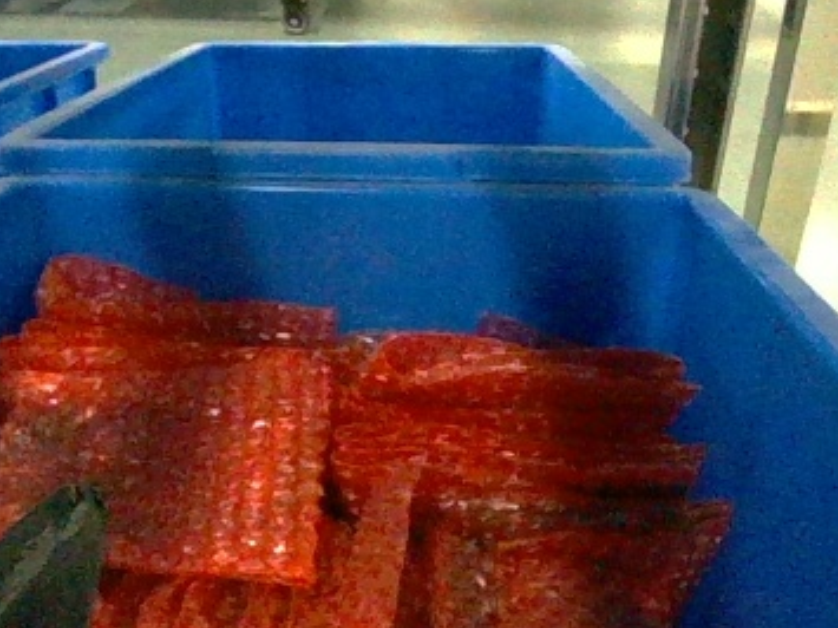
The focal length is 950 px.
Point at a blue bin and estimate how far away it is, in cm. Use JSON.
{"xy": [279, 112], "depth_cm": 90.0}
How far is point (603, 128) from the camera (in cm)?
61.9
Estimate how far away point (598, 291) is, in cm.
47.8
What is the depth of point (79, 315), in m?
0.430
